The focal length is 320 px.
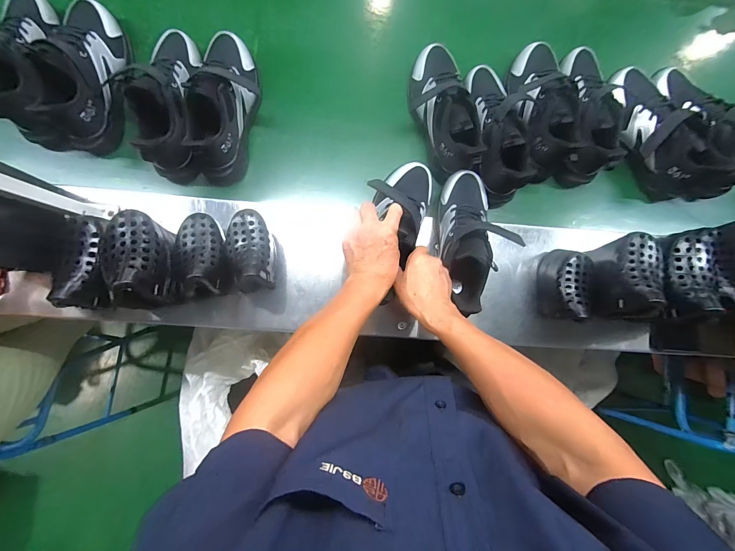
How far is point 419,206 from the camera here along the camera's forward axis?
54.3 cm

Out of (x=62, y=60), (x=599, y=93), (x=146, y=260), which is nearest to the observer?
(x=146, y=260)

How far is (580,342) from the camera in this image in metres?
0.60

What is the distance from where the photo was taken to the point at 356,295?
39.8 cm

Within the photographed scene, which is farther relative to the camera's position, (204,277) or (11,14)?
(11,14)

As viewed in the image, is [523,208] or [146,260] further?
[523,208]

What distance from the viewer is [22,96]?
502 mm

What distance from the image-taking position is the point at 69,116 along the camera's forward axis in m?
0.52

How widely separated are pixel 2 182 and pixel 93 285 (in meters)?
0.18

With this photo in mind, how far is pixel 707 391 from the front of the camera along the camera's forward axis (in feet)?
3.42

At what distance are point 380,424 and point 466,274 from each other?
0.37m

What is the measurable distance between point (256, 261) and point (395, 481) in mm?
359

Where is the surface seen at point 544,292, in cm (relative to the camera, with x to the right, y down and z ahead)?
(33.2, 3.3, 59.1)

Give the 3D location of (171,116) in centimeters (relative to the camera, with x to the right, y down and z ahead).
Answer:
(-32.5, -26.4, 52.3)

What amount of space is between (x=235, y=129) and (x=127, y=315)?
393mm

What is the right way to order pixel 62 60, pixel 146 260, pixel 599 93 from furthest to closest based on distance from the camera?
1. pixel 599 93
2. pixel 62 60
3. pixel 146 260

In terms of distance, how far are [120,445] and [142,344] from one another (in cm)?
39.8

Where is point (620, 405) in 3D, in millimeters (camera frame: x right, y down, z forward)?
(992, 510, 1233)

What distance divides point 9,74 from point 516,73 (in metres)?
0.91

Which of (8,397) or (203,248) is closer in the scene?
(203,248)

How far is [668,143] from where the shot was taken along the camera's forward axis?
2.077ft

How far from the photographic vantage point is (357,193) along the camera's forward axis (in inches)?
25.38

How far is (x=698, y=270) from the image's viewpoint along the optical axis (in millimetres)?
507
